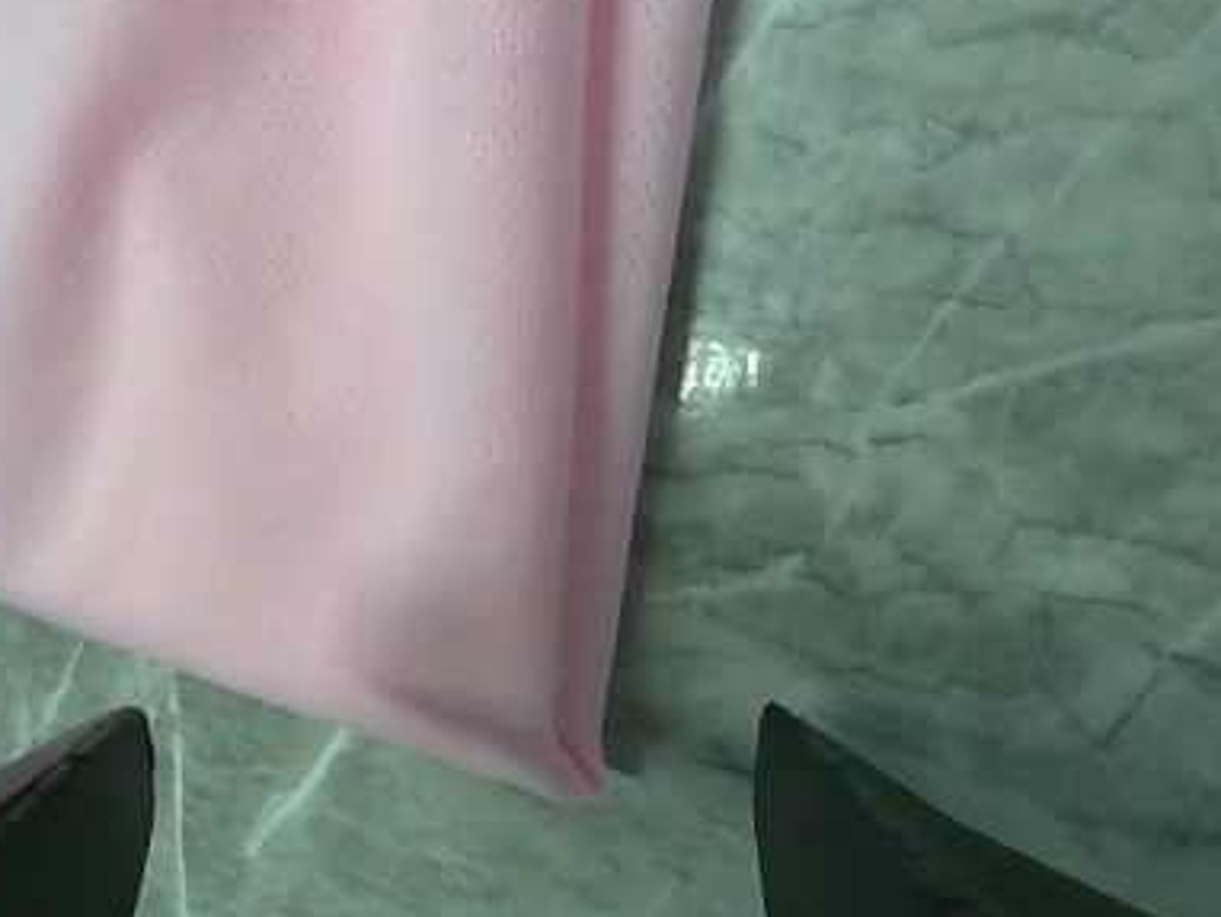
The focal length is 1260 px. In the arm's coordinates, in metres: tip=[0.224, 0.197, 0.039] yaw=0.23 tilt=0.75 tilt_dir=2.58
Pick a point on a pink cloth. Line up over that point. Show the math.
Pink cloth: pixel (142, 225)
Going straight down, the gripper lands at: (502, 703)
Offset right in the picture ≈ -0.052 m
Offset up in the picture ≈ 0.056 m
Picture right, in the arm's axes = (cos(yaw), sin(yaw)) = (cos(0.23), sin(0.23)) = (0.974, 0.228)
Picture up, in the arm's axes = (-sin(yaw), cos(yaw)) = (-0.228, 0.974)
Move = offset right * picture right + offset up * picture up = -0.052 * (0.974, 0.228) + 0.056 * (-0.228, 0.974) = (-0.063, 0.043) m
New position = tip + move = (0.224, 0.197) + (-0.063, 0.043) = (0.161, 0.240) m
Length of the move = sqrt((-0.063)^2 + 0.043^2) = 0.076 m
Lined up already (within 0.02 m)? 0.076 >= 0.02, so no
